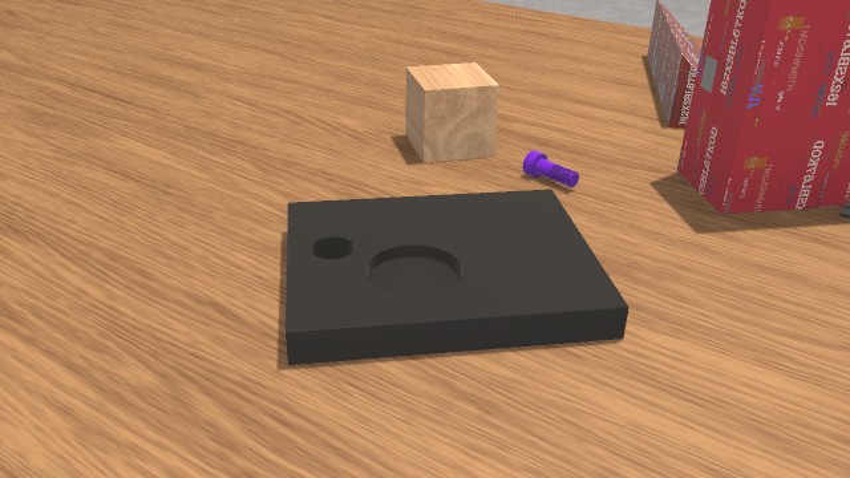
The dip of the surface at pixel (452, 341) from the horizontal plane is 90°.
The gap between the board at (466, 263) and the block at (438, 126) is 6.4 centimetres.
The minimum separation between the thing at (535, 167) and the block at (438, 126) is 2.6 centimetres.
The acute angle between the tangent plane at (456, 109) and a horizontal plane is 90°.
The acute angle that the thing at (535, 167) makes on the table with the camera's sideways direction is 48°.
